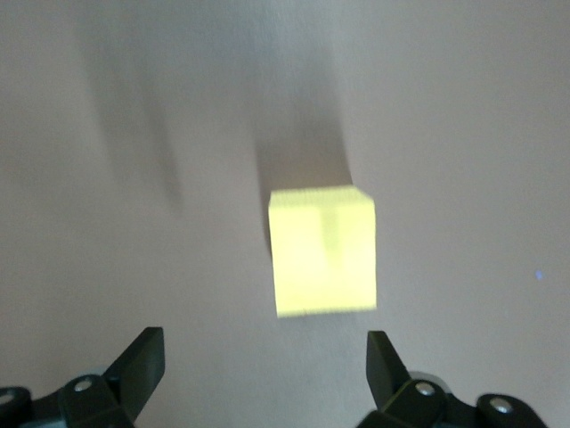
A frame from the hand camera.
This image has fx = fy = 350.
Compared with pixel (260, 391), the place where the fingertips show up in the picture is higher.
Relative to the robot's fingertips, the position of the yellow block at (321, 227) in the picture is higher.
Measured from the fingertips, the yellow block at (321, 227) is 0.070 m away.
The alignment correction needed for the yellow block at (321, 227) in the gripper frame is 0.029 m right and 0.054 m up.
